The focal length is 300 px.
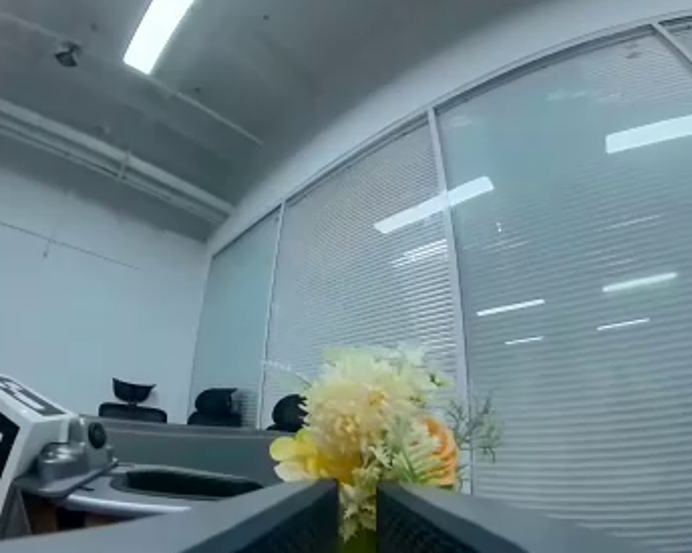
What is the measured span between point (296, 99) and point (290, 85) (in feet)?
0.420

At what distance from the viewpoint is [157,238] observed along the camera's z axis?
8.239 feet

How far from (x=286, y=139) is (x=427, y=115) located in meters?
1.347

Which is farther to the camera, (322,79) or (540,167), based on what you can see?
(322,79)

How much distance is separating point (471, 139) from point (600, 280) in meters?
0.747

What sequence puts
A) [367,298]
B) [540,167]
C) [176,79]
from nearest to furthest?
[540,167] → [367,298] → [176,79]

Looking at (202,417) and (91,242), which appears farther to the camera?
(91,242)

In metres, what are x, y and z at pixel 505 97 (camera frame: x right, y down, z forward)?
(0.629, -0.753, 1.096)

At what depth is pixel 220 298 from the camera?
2.202 meters

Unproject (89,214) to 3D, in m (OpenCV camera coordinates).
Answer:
(-2.112, -0.598, 2.149)

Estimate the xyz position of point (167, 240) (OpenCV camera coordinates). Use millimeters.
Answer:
(-1595, -367, 2574)

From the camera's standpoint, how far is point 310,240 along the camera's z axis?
1633 mm

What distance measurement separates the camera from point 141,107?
219.2 cm

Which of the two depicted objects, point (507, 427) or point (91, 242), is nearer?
point (507, 427)

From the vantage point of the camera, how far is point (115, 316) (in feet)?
6.715

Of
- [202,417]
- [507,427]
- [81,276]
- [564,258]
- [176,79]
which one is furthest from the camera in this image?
[176,79]

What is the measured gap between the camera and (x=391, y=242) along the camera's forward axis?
1236 millimetres

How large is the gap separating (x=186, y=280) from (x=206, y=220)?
68.1cm

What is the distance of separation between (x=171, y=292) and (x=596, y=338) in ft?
9.119

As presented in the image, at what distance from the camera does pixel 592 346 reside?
2.018 ft

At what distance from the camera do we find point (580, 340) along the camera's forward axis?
64.2 centimetres

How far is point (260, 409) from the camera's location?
1.419m

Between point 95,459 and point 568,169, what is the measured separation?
118.6cm
